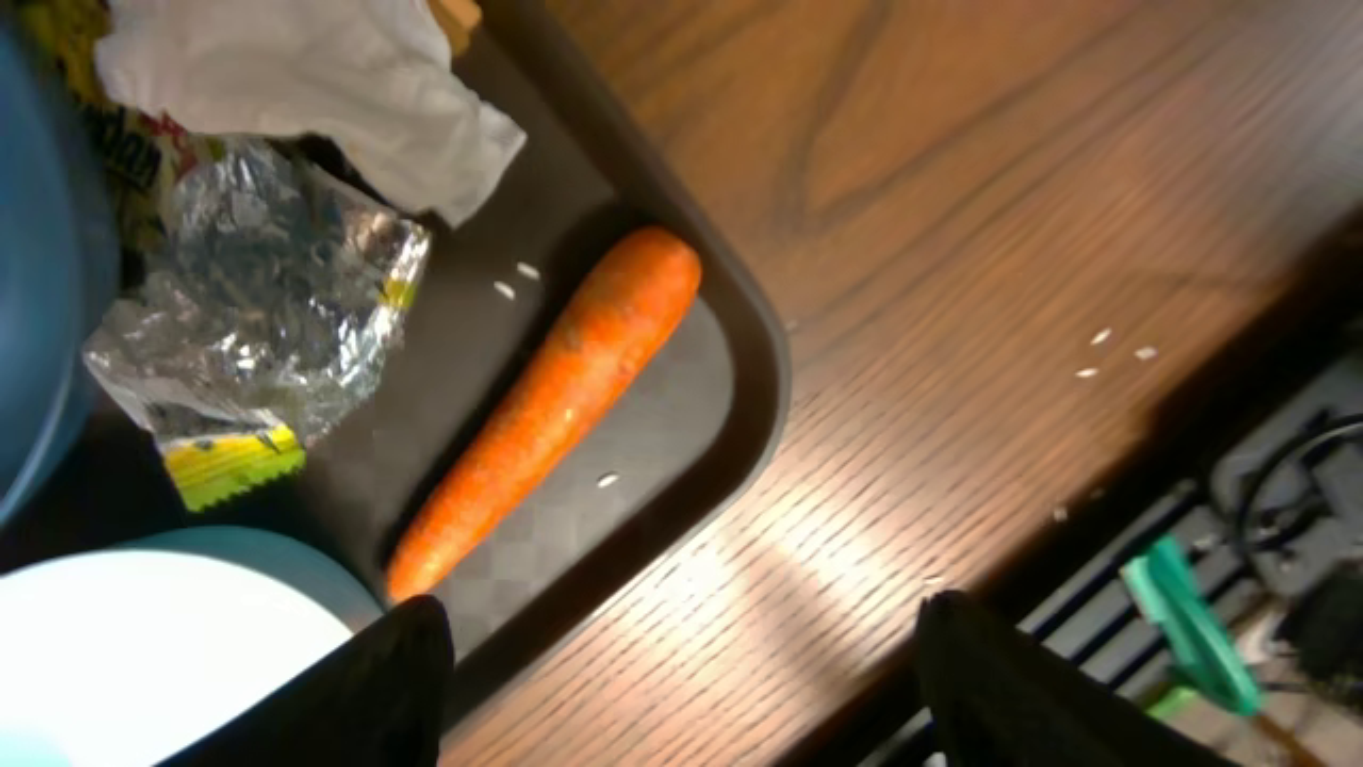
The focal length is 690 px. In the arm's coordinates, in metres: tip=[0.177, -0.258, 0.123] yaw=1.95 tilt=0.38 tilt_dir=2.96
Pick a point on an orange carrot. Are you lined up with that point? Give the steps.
Orange carrot: at (635, 295)
Spot straight below the gripper: (600, 435)
Gap right in the picture ≈ 0.007 m
Gap up in the picture ≈ 0.046 m
Picture right, in the arm's axes = (cos(yaw), sin(yaw)) = (cos(1.95), sin(1.95)) = (-0.370, 0.929)
Picture up, in the arm's axes = (-sin(yaw), cos(yaw)) = (-0.929, -0.370)
Move = gap right × picture right + gap up × picture up = 0.007 × (-0.370, 0.929) + 0.046 × (-0.929, -0.370) = (-0.045, -0.011) m
New position = tip + move = (0.177, -0.258) + (-0.045, -0.011) = (0.132, -0.269) m
Distance to move = √((-0.045)² + (-0.011)²) = 0.046 m
Lined up (within 0.02 m)? 0.046 ≥ 0.02, so no
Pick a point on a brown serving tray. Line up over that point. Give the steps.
Brown serving tray: at (684, 439)
Spot straight below the gripper: (600, 435)
Gap right in the picture ≈ 0.027 m
Gap up in the picture ≈ -0.002 m
Picture right, in the arm's axes = (cos(yaw), sin(yaw)) = (cos(1.95), sin(1.95)) = (-0.370, 0.929)
Picture up, in the arm's axes = (-sin(yaw), cos(yaw)) = (-0.929, -0.370)
Move = gap right × picture right + gap up × picture up = 0.027 × (-0.370, 0.929) + (-0.002) × (-0.929, -0.370) = (-0.008, 0.026) m
New position = tip + move = (0.177, -0.258) + (-0.008, 0.026) = (0.169, -0.232) m
Distance to move = √((-0.008)² + 0.026²) = 0.027 m
Lined up already (within 0.02 m)? 0.027 ≥ 0.02, so no
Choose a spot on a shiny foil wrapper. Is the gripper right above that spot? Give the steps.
Shiny foil wrapper: at (252, 333)
Spot straight below the gripper: (600, 435)
Gap right in the picture ≈ -0.090 m
Gap up in the picture ≈ 0.035 m
Picture right, in the arm's axes = (cos(yaw), sin(yaw)) = (cos(1.95), sin(1.95)) = (-0.370, 0.929)
Picture up, in the arm's axes = (-sin(yaw), cos(yaw)) = (-0.929, -0.370)
Move = gap right × picture right + gap up × picture up = -0.090 × (-0.370, 0.929) + 0.035 × (-0.929, -0.370) = (0.001, -0.097) m
New position = tip + move = (0.177, -0.258) + (0.001, -0.097) = (0.178, -0.355) m
Distance to move = √(0.001² + (-0.097)²) = 0.097 m
Lined up (within 0.02 m)? 0.097 ≥ 0.02, so no
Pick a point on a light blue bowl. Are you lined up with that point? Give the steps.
Light blue bowl: at (58, 241)
Spot straight below the gripper: (600, 435)
Gap right in the picture ≈ -0.119 m
Gap up in the picture ≈ 0.056 m
Picture right, in the arm's axes = (cos(yaw), sin(yaw)) = (cos(1.95), sin(1.95)) = (-0.370, 0.929)
Picture up, in the arm's axes = (-sin(yaw), cos(yaw)) = (-0.929, -0.370)
Move = gap right × picture right + gap up × picture up = -0.119 × (-0.370, 0.929) + 0.056 × (-0.929, -0.370) = (-0.008, -0.131) m
New position = tip + move = (0.177, -0.258) + (-0.008, -0.131) = (0.169, -0.389) m
Distance to move = √((-0.008)² + (-0.131)²) = 0.131 m
Lined up (within 0.02 m)? 0.131 ≥ 0.02, so no
